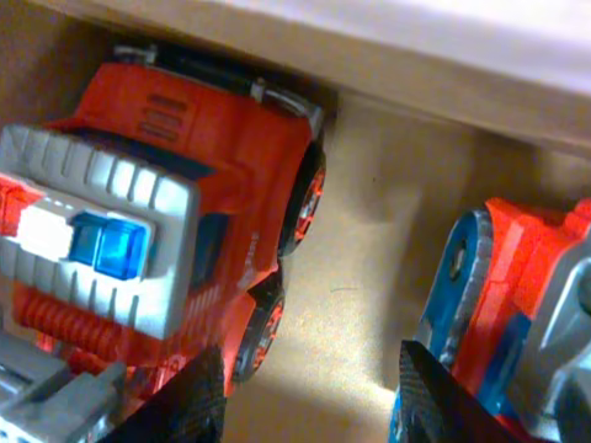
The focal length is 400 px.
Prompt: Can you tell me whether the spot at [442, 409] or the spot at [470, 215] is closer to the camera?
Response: spot at [442, 409]

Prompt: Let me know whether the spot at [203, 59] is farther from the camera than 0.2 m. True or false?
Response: false

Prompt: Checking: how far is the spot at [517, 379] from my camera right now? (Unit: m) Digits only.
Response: 0.067

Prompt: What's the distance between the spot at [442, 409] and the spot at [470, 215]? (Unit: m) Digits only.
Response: 0.045

